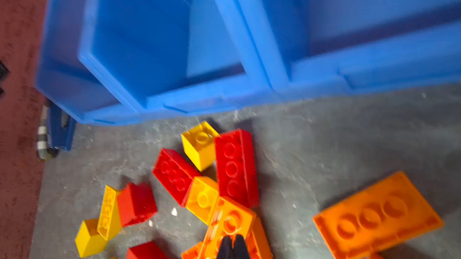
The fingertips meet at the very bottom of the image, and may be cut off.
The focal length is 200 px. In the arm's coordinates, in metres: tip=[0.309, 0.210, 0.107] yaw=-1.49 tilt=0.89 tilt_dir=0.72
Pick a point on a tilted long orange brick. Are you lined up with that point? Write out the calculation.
Tilted long orange brick: pixel (226, 217)
Where the gripper would land if lowered vertically: (295, 217)
Gap right in the picture ~ -0.045 m
Gap up in the picture ~ 0.001 m
Picture right, in the arm's axes = (cos(yaw), sin(yaw)) = (cos(-1.49), sin(-1.49)) = (0.081, -0.997)
Picture up, in the arm's axes = (-sin(yaw), cos(yaw)) = (0.997, 0.081)
Move = gap right * picture right + gap up * picture up = -0.045 * (0.081, -0.997) + 0.001 * (0.997, 0.081) = (-0.003, 0.045) m
Goal = tip + move = (0.309, 0.210) + (-0.003, 0.045) = (0.306, 0.255) m
Length of the move = sqrt((-0.003)**2 + 0.045**2) = 0.045 m
Lined up (within 0.02 m)? 0.045 >= 0.02, so no
